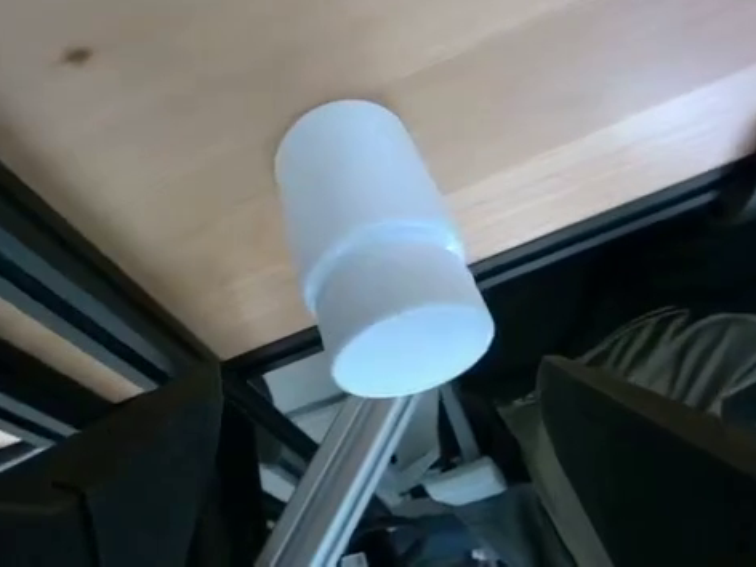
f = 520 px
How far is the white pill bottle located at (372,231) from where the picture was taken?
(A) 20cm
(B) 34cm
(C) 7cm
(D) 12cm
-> (D) 12cm
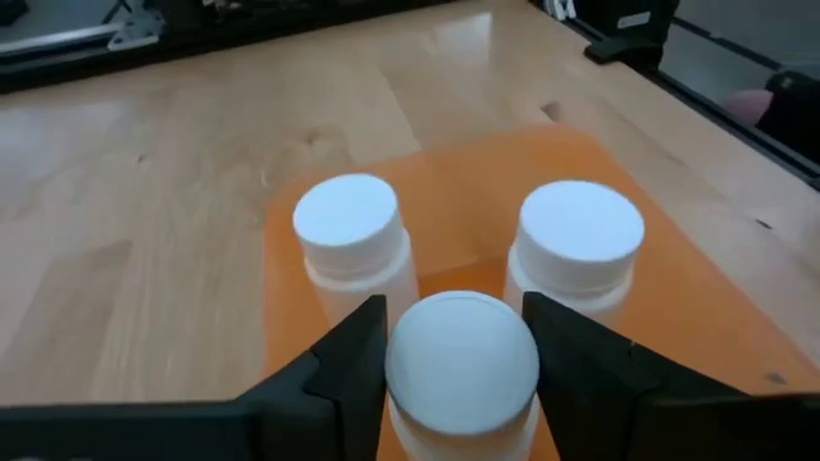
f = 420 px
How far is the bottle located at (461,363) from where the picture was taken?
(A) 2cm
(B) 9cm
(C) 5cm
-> (B) 9cm
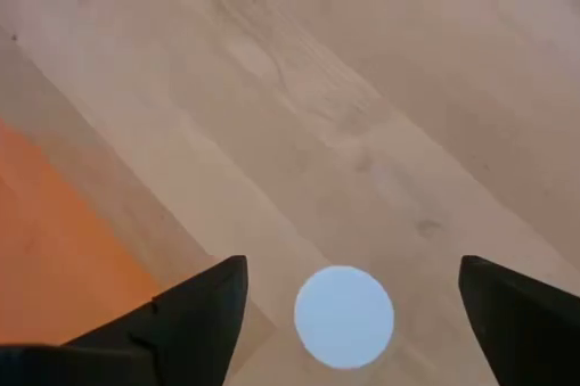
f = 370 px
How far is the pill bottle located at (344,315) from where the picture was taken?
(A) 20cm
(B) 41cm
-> (A) 20cm
